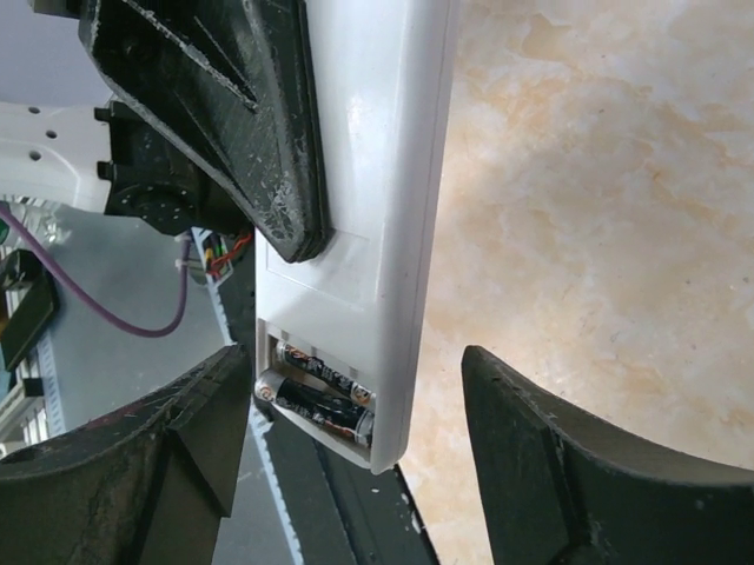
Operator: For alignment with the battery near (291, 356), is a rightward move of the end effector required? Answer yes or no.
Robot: No.
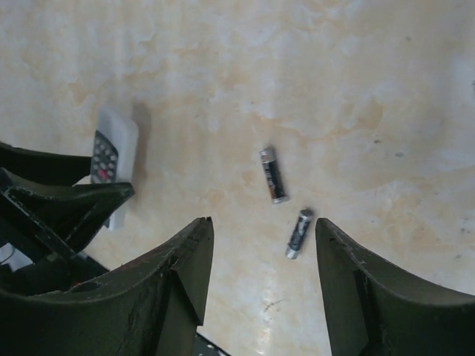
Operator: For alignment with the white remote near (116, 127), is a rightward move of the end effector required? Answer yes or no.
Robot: No.
